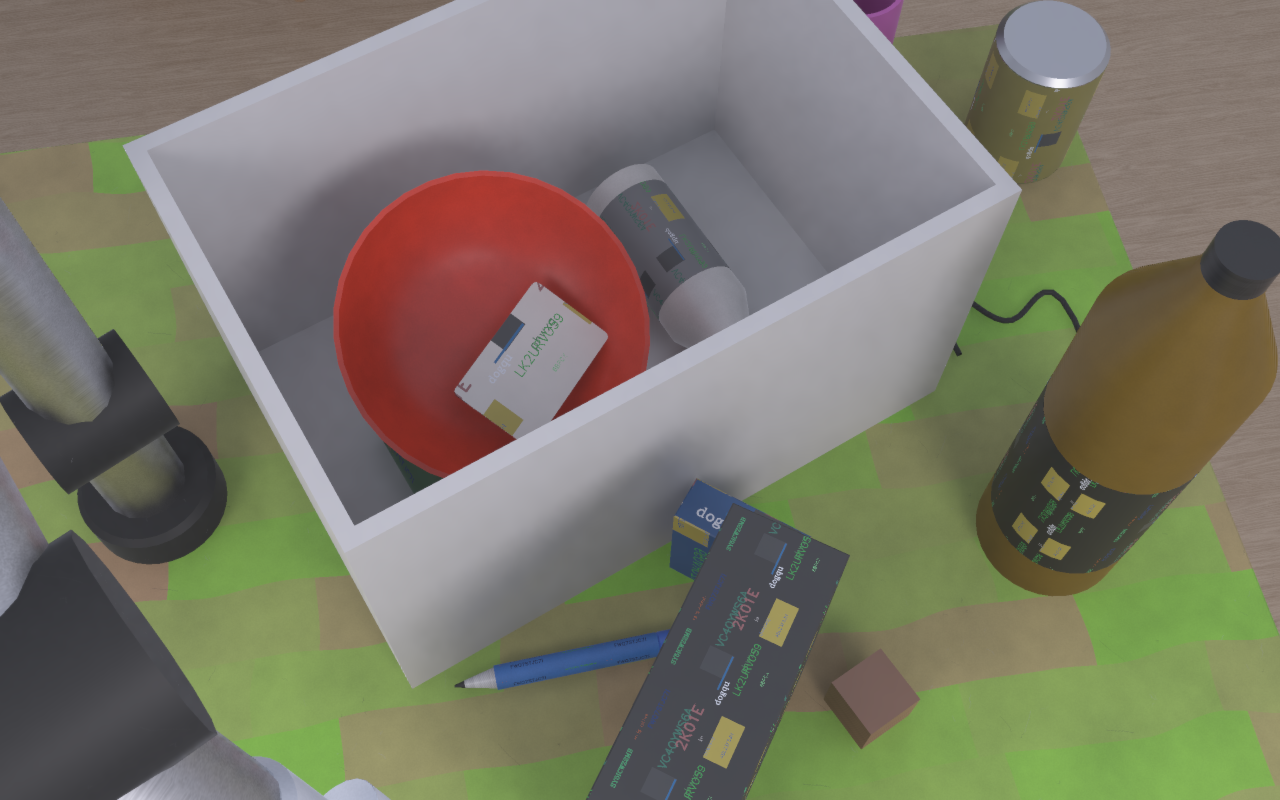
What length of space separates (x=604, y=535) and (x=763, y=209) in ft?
0.97

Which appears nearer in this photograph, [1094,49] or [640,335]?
[640,335]

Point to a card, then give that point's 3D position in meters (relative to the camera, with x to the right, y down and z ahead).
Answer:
(531, 363), at (-0.062, -0.021, 0.785)

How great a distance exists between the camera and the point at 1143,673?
0.81 meters

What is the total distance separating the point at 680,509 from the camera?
2.518 feet

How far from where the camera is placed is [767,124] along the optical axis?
0.91 meters

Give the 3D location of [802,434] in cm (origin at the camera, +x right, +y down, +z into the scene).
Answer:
(9.7, 2.1, 82.1)

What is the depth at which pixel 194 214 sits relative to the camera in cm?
76.3

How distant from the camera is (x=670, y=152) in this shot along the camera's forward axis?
978 mm

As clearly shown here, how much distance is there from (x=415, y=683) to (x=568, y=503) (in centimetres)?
17.3

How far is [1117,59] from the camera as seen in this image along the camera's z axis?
2167 millimetres

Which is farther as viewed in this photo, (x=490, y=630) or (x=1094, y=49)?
(x=1094, y=49)

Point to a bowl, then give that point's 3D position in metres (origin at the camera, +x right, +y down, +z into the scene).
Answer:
[460, 297], at (-0.105, -0.060, 0.804)

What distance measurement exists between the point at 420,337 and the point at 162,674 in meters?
0.49

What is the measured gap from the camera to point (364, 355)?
0.76m

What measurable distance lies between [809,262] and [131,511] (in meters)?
0.46

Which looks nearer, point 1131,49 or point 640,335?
point 640,335

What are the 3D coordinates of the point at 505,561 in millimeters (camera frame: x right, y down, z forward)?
(-70, 84, 721)

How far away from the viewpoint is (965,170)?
2.366 ft
